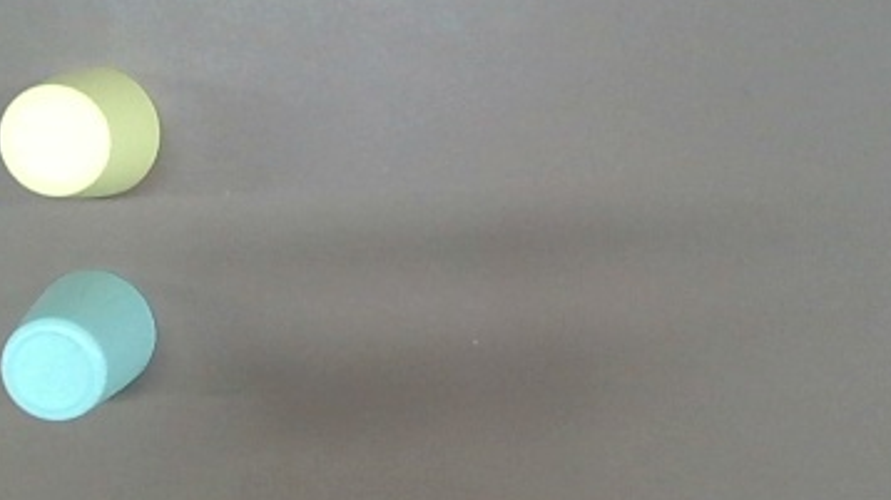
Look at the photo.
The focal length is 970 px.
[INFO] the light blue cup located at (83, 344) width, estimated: 6.4 centimetres
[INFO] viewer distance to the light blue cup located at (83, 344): 49.8 centimetres
